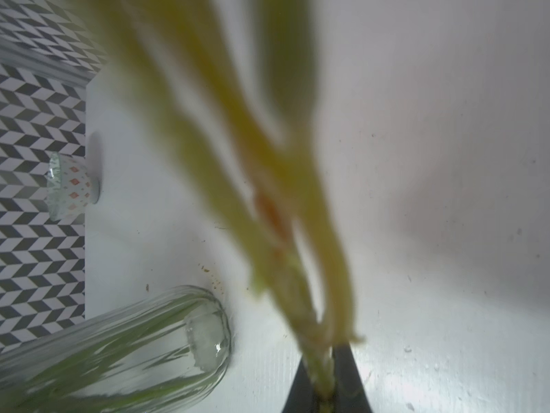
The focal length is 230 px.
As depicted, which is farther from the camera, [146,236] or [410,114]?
[146,236]

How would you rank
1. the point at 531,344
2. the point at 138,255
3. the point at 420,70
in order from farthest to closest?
1. the point at 138,255
2. the point at 420,70
3. the point at 531,344

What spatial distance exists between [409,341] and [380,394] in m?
0.038

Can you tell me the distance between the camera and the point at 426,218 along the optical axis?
12.1 cm

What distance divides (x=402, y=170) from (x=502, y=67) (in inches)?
2.53

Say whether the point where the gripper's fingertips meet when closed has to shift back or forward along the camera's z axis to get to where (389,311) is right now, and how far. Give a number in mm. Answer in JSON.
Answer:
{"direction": "forward", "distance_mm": 39}

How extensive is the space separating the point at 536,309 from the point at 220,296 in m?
0.222

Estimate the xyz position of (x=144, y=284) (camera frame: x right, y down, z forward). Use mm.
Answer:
(-169, 97, 329)

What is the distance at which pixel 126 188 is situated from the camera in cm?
38.5

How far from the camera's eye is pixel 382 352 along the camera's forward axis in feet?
0.432

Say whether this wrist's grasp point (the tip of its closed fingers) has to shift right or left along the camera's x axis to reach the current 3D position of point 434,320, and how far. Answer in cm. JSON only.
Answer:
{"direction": "right", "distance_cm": 7.0}

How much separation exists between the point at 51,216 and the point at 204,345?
40.5 cm

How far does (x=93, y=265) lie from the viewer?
0.468 m

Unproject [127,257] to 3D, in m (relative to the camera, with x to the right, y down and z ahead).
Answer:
(-0.213, 0.070, 0.369)

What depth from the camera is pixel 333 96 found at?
162 millimetres

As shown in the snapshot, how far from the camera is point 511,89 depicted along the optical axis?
0.101 m

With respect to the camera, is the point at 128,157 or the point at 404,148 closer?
the point at 404,148

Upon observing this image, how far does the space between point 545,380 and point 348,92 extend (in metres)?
0.175

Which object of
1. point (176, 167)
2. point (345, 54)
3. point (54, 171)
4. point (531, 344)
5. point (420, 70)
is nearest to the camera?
point (531, 344)

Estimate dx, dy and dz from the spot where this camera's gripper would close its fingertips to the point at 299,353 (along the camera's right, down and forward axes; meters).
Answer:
(0.002, 0.049, 0.077)

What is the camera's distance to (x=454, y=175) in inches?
4.48

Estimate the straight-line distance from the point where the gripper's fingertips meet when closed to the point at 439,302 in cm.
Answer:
7.6

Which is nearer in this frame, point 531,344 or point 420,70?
point 531,344

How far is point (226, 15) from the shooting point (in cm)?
24.1

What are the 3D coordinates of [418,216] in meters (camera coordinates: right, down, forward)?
(0.083, 0.006, 0.124)

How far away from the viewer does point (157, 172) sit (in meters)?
0.323
